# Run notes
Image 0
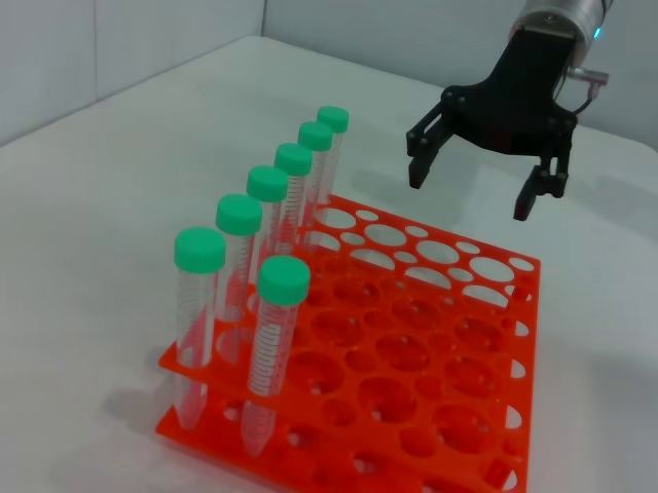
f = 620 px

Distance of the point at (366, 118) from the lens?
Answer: 71.9 cm.
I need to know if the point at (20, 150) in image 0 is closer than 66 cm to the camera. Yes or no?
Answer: Yes.
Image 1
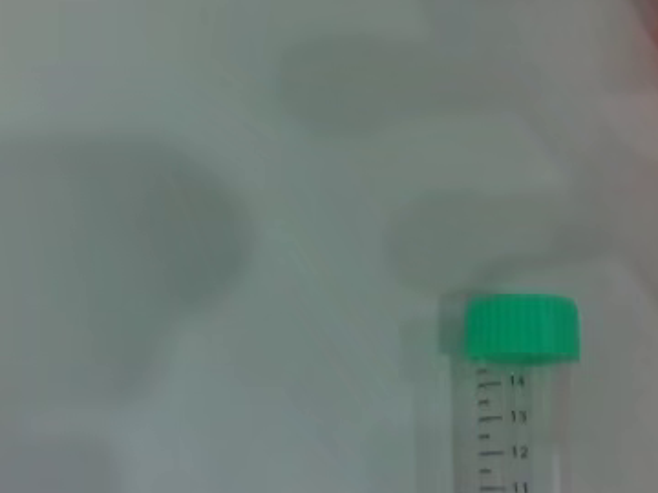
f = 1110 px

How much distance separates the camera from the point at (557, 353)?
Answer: 19.5 cm.
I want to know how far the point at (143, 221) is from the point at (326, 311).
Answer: 3.6 cm.
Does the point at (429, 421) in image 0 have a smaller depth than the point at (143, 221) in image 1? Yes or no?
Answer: No.
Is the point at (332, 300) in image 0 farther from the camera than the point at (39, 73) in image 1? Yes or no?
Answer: Yes.
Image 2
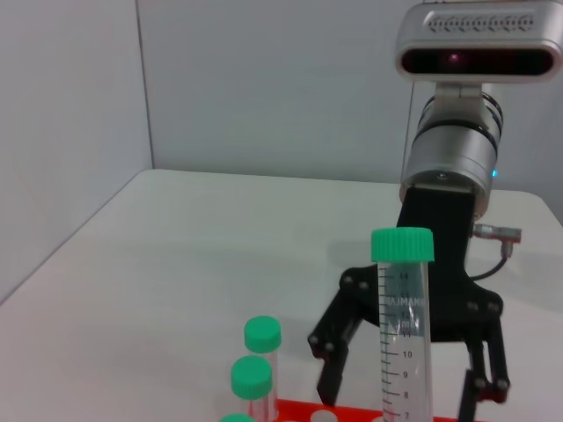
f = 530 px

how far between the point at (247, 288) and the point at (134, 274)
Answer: 11.9 cm.
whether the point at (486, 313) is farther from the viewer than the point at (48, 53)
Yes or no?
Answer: No.
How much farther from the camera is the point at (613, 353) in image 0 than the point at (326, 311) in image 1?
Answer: 23.3 cm.
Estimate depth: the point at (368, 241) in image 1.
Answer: 20.4 cm.
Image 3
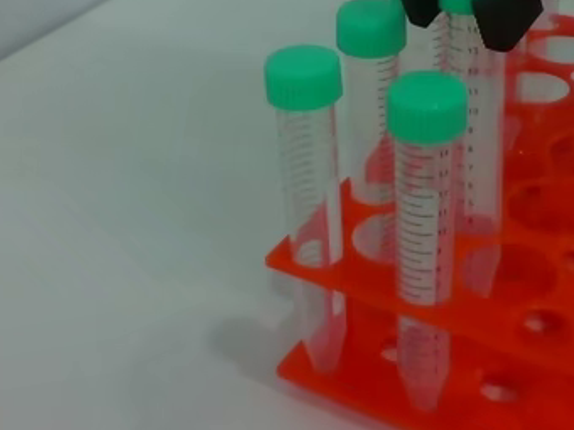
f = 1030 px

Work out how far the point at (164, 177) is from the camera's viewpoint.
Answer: 42.9 cm.
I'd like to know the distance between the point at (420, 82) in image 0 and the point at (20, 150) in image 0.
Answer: 54.8 cm.
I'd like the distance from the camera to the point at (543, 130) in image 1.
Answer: 21.8 cm.
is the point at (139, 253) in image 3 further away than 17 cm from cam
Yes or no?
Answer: Yes.
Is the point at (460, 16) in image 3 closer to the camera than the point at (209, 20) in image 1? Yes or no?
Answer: No.
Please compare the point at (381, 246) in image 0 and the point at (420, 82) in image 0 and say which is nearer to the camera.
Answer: The point at (381, 246) in image 0.
